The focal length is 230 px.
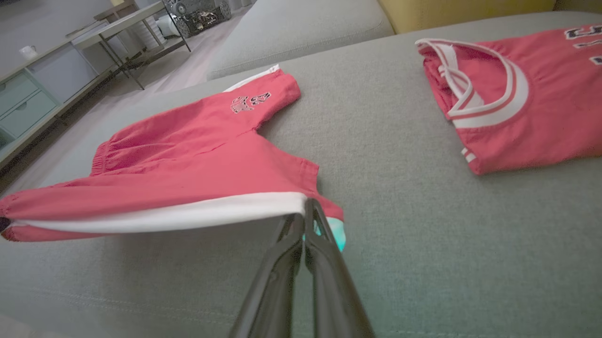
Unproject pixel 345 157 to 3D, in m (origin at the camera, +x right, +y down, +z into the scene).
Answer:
(0.046, -0.032, 0.241)

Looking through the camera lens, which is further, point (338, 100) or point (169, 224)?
point (338, 100)

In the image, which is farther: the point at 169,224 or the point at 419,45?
the point at 419,45

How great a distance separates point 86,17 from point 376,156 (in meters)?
3.401

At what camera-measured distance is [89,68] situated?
6.679ft

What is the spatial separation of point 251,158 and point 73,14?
327.6cm

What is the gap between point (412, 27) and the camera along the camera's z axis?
0.539m

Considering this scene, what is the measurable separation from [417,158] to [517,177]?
0.252 feet

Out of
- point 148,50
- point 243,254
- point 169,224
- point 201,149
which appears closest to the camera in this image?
point 169,224

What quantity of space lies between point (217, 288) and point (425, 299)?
17.3 cm

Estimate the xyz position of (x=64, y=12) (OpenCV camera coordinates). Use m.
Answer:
(-2.209, -1.637, 1.988)

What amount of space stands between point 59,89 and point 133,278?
2539 mm

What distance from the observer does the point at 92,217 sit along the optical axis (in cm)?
15.0

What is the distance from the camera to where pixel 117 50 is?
241.2cm

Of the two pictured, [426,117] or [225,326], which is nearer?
[225,326]

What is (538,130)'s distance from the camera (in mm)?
182

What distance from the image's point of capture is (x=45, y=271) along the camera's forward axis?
0.293 meters

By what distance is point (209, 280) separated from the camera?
8.58 inches

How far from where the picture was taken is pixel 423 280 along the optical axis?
16.8 cm

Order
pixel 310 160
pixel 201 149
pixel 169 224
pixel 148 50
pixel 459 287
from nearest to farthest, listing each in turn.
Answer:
pixel 169 224, pixel 459 287, pixel 310 160, pixel 201 149, pixel 148 50

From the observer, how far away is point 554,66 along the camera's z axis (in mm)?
206

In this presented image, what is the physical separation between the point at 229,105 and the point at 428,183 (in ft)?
0.931

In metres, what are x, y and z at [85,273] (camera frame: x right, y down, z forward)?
(-0.260, 0.104, 0.268)
